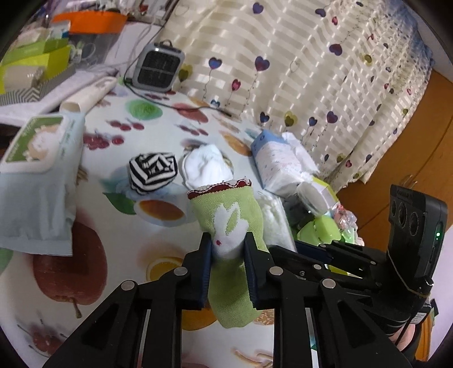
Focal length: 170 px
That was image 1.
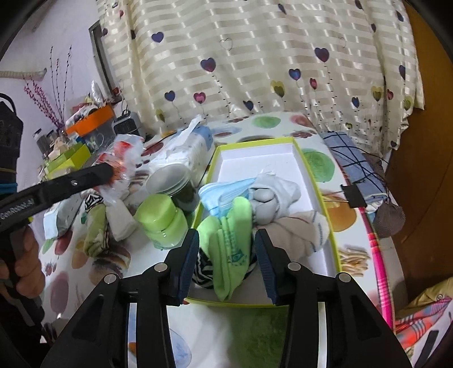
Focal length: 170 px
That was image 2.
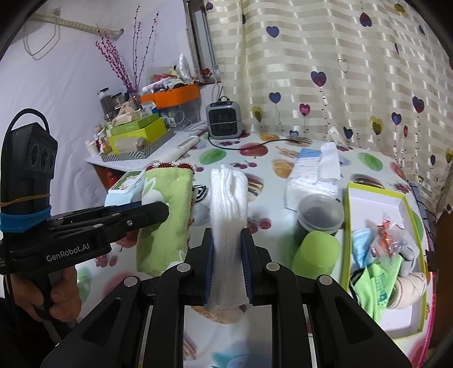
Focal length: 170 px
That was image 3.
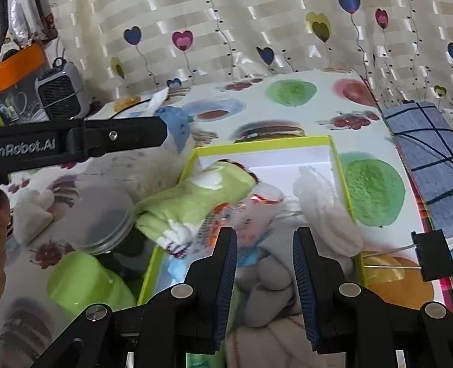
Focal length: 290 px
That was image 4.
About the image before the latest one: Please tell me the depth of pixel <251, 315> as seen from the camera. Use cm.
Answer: 17.2
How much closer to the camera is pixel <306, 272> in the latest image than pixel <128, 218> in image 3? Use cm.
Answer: 2.6
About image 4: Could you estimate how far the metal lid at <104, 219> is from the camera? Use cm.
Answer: 22.3
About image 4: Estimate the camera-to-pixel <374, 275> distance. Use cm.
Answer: 19.3
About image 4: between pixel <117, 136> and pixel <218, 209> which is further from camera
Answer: pixel <218, 209>
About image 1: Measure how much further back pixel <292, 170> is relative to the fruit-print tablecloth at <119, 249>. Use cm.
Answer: 15.4
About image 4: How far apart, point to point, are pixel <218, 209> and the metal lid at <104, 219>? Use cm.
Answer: 9.9
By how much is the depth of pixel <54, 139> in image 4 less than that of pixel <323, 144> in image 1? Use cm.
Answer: 73.8
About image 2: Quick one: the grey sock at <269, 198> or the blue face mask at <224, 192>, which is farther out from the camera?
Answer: blue face mask
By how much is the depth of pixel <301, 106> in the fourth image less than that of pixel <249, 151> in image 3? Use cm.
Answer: 10.3
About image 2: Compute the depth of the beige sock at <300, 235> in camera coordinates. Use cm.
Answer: 14.4
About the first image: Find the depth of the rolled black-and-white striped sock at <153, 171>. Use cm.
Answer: 18.3
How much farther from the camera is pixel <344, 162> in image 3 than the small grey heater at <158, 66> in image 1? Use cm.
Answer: 5.9
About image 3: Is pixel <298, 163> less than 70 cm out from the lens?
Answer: yes
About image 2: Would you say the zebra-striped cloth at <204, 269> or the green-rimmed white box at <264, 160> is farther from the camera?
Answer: green-rimmed white box
